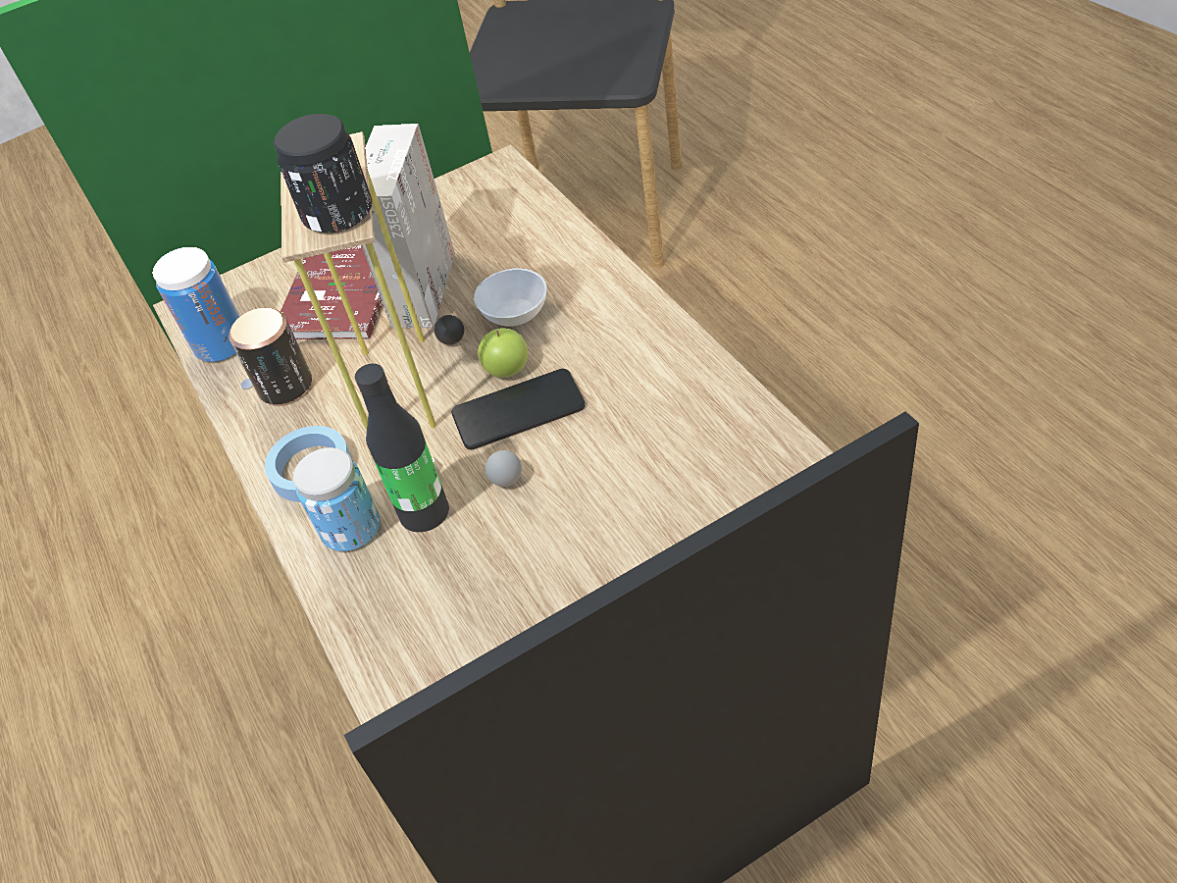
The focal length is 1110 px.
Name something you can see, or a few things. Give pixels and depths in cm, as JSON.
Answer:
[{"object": "bowl", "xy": [511, 296], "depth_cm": 152.2}, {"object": "can", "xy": [271, 356], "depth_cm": 138.5}]

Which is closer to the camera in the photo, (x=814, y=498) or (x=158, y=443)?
(x=814, y=498)

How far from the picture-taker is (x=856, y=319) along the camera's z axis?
241.5 centimetres

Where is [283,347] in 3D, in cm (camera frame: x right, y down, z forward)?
(-38.1, -11.7, 139.1)

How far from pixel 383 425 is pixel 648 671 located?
0.375 meters

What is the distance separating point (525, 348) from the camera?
140.6 centimetres

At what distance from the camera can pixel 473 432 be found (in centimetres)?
136.3

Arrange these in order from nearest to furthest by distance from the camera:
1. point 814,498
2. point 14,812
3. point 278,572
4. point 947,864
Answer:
1. point 814,498
2. point 947,864
3. point 14,812
4. point 278,572

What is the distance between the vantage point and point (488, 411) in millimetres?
1382

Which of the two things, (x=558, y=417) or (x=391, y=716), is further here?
(x=558, y=417)

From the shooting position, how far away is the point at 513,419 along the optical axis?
4.488ft

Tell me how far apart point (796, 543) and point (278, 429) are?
68.6 centimetres

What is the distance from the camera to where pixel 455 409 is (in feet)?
4.567

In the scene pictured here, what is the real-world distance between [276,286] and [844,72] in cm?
200.0

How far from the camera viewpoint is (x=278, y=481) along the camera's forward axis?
52.38 inches

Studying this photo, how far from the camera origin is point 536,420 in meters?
1.362

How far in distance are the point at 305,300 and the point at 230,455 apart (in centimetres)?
27.2

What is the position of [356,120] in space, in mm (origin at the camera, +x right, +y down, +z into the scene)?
(-365, -505, 1748)
